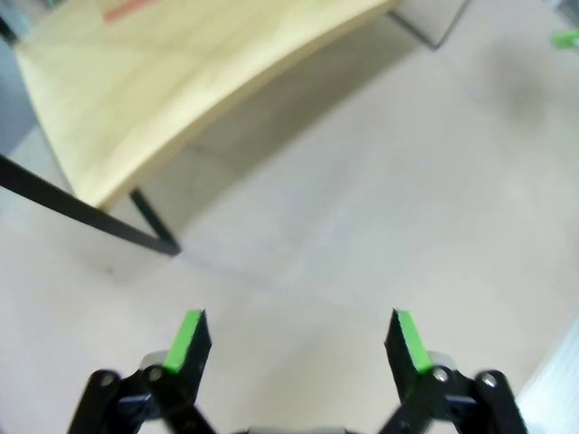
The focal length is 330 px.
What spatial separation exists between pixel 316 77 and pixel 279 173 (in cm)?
12.5

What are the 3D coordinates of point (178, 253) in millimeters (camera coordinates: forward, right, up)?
(306, -112, -30)

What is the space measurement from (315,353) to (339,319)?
0.04 metres

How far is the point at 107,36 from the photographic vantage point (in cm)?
17.0

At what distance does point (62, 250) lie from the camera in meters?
0.30

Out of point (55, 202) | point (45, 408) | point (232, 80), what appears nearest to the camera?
point (55, 202)

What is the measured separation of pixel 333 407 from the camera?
284 mm

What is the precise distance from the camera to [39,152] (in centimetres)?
32.5

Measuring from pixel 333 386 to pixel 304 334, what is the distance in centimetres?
6.0

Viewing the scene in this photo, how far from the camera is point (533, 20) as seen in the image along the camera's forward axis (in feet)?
1.31

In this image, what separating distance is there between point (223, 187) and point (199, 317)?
20.9 centimetres

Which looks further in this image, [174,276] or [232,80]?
[174,276]

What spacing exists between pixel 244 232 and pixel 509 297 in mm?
301

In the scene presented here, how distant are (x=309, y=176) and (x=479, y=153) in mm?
207

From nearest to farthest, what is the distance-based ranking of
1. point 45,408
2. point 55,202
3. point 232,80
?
point 55,202, point 232,80, point 45,408

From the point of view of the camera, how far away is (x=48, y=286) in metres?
0.29

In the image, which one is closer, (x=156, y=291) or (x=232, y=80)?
(x=232, y=80)

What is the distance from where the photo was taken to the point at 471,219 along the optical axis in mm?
325

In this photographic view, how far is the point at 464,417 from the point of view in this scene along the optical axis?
3.26 inches

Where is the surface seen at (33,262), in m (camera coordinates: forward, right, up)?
(0.296, -0.304, -0.046)

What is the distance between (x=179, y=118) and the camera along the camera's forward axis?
0.521 ft

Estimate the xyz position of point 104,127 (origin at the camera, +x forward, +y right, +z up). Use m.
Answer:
(0.158, -0.106, 0.054)

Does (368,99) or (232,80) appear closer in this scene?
(232,80)
